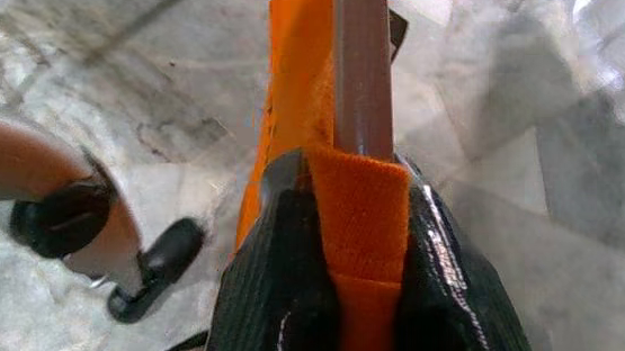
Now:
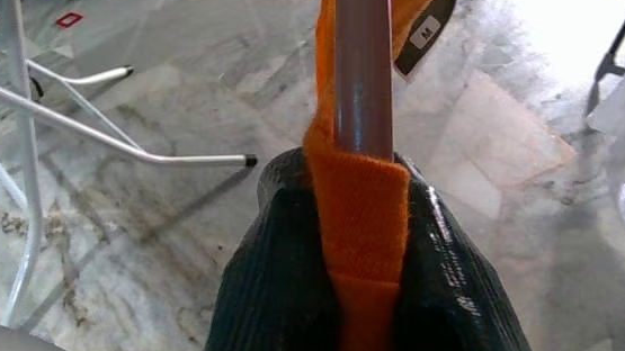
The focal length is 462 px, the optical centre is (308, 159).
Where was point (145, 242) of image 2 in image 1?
[90, 63]
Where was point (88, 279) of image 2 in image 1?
[34, 103]
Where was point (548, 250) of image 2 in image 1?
[492, 54]
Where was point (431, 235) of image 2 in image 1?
on the gripper
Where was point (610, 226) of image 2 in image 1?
[548, 31]
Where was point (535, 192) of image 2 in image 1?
[484, 1]
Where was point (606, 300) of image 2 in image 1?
[536, 96]
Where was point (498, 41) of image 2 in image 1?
out of view
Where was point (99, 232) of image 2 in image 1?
[36, 55]
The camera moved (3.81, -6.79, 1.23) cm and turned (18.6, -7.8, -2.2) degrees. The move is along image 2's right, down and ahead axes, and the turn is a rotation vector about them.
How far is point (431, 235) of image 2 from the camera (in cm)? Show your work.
In image 1: it moves with the camera, so can't triangulate
Depth by eye ≈ 6.2 cm
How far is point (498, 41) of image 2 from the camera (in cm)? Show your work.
In image 1: out of view, so can't triangulate
Depth by eye ≈ 122.5 cm
